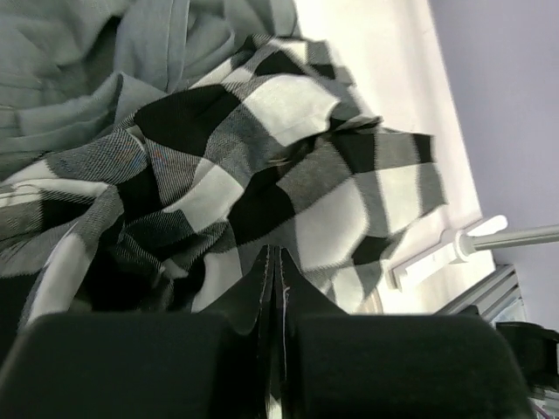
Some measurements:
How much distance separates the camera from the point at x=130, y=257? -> 6.8 in
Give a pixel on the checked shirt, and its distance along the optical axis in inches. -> x=288, y=175, 7.3 in
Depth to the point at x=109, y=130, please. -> 6.6 in
